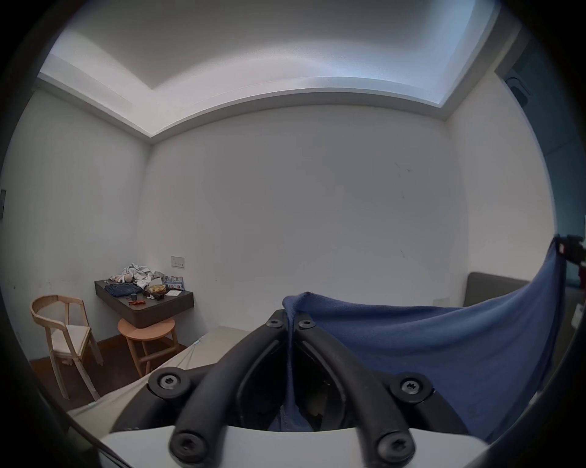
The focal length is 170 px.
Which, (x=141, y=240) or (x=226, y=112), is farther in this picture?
(x=141, y=240)

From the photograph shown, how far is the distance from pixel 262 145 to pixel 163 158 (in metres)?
1.220

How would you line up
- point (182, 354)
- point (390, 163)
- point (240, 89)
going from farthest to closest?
point (240, 89) > point (390, 163) > point (182, 354)

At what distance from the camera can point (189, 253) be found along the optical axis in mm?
1316

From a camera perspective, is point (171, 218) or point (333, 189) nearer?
point (333, 189)

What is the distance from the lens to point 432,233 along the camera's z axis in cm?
100.2

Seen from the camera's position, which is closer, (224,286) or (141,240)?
(224,286)

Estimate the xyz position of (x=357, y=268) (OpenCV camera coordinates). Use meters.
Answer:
(0.425, 0.224, 1.089)

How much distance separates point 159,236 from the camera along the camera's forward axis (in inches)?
55.00

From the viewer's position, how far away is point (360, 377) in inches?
1.79

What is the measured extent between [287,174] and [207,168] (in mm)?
727

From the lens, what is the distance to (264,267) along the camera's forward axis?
119.6 cm

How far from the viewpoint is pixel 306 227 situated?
1163mm

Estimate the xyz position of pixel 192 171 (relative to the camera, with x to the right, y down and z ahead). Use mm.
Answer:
(-927, -587, 1362)

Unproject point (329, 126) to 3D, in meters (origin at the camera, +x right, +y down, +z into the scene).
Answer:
(0.286, -0.857, 1.178)

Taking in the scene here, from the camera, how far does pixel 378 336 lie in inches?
5.16

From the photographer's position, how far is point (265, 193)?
4.020 ft

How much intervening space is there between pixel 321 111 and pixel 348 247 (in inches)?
43.88

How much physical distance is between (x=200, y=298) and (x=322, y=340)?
1.528 meters

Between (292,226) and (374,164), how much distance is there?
75.5 cm

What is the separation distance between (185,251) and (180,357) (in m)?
0.889

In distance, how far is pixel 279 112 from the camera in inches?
49.51

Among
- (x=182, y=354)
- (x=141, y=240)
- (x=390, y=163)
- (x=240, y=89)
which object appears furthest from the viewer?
(x=141, y=240)
